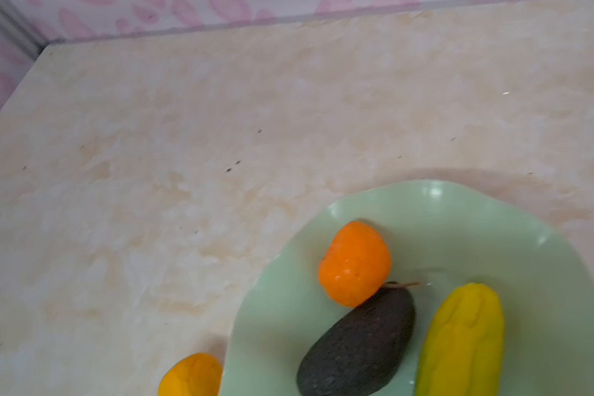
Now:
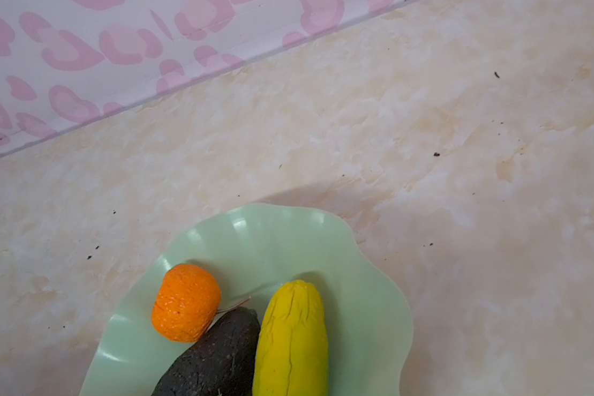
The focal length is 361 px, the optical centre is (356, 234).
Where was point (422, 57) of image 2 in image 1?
out of view
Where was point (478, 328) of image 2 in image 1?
out of view
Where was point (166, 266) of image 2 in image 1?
[337, 217]
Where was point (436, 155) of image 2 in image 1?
out of view
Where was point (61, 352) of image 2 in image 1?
[191, 257]
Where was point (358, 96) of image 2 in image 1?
[563, 85]
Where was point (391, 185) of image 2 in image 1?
[590, 205]
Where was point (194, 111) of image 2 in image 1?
[359, 46]
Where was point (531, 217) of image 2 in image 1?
out of view
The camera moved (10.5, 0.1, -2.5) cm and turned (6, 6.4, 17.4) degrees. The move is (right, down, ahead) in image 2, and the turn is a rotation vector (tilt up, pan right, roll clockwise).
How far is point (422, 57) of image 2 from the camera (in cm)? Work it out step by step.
In image 1: out of view, so can't triangulate
Depth ≈ 37.7 cm
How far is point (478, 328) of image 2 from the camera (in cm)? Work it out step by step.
In image 1: out of view, so can't triangulate
Depth ≈ 24.8 cm
